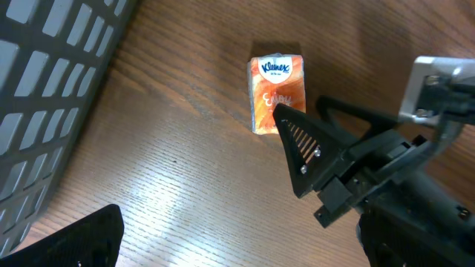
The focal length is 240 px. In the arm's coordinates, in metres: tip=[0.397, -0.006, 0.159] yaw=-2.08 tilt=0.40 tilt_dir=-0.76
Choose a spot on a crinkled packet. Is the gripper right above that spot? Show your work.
Crinkled packet: at (276, 70)
Where the gripper would land: (222, 154)
Offset right in the picture ≈ 0.050 m
Offset up in the picture ≈ 0.086 m
Picture right, in the arm's axes = (cos(yaw), sin(yaw)) = (cos(-2.08), sin(-2.08)) = (-0.487, -0.873)
Picture up, in the arm's axes = (-sin(yaw), cos(yaw)) = (0.873, -0.487)
Move = offset right × picture right + offset up × picture up = 0.050 × (-0.487, -0.873) + 0.086 × (0.873, -0.487) = (0.051, -0.086) m
Goal = tip + move = (0.397, -0.006) + (0.051, -0.086) = (0.448, -0.092) m
Distance to move = √(0.051² + (-0.086)²) = 0.100 m
Lined up (within 0.02 m)? 0.100 ≥ 0.02, so no
